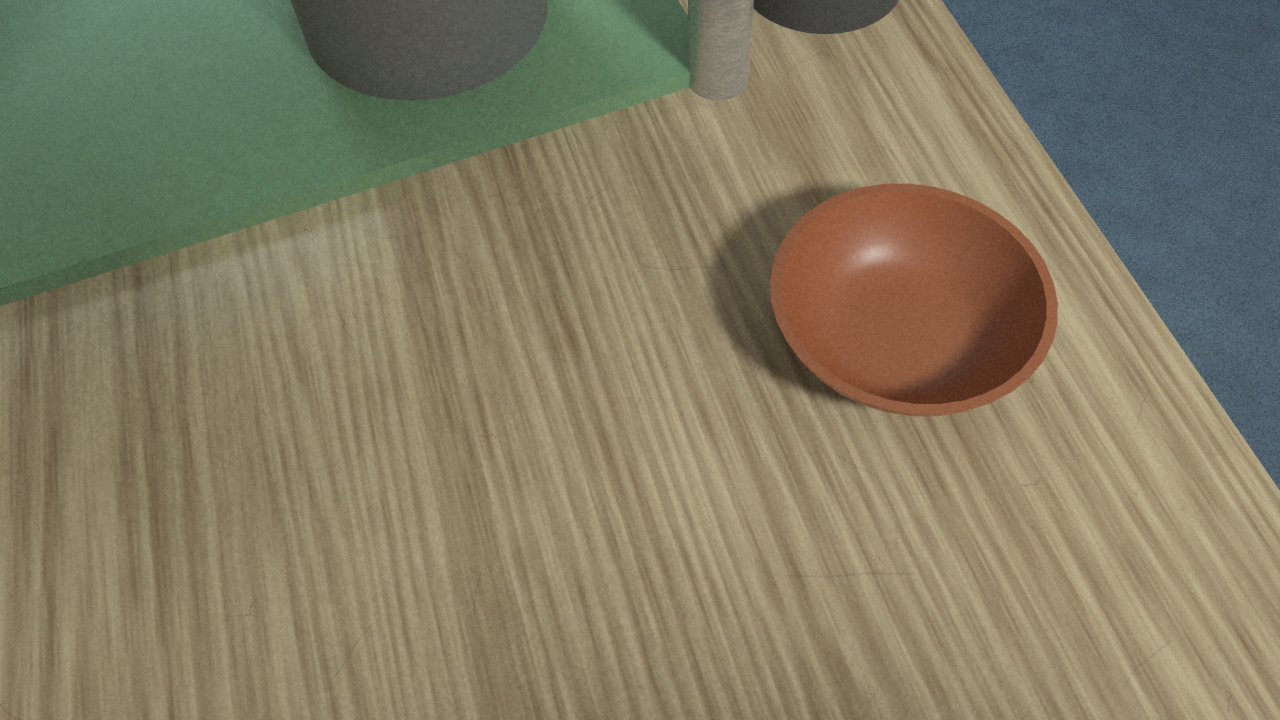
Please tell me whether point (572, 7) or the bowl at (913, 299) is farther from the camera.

Point (572, 7) is the farther one.

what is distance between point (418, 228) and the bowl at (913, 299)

Roughly 15.4 centimeters in a straight line.

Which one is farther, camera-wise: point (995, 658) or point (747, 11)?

point (747, 11)

